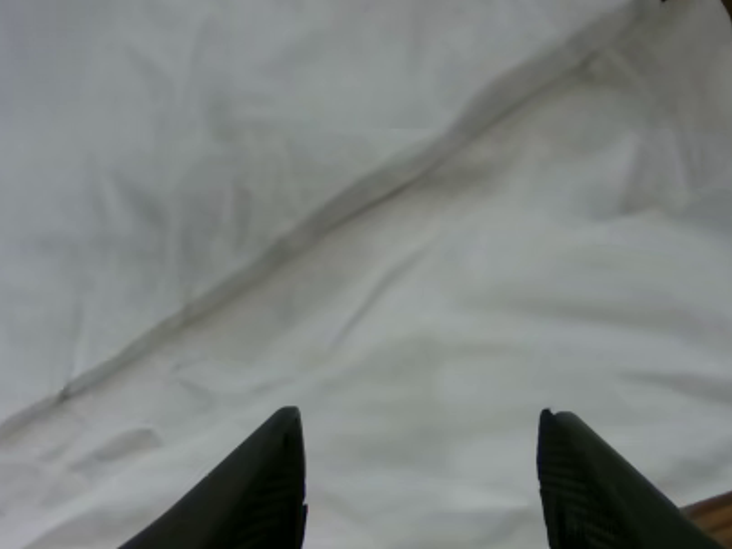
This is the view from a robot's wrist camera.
**Question:** The white fabric at column 173, row 75, left or right of the fingertips, and how much? Answer in millimeters.
**Answer:** left 75 mm

**Question:** State the up/down offset of the white fabric at column 173, row 75 from the gripper's pointing line in the end effector's frame. Answer in millimeters.
**Answer:** up 40 mm

**Question:** How far does the hand need to go straight ahead to be even with the white fabric at column 173, row 75? Answer in millimeters.
**Answer:** 97 mm

